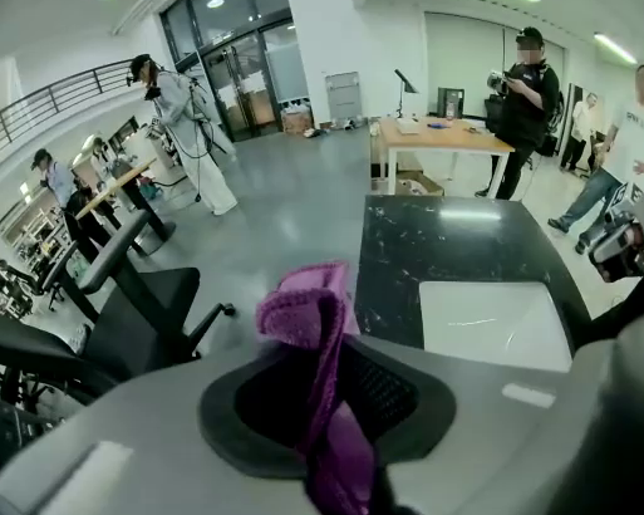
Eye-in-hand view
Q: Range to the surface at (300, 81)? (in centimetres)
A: 296.8 cm
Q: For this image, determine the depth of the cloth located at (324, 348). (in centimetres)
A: 9.8 cm
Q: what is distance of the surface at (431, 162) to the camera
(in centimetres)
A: 213.0 cm
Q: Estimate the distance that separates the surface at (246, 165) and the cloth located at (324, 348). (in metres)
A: 3.129 m
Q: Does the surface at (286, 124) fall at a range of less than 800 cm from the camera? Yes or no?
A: yes
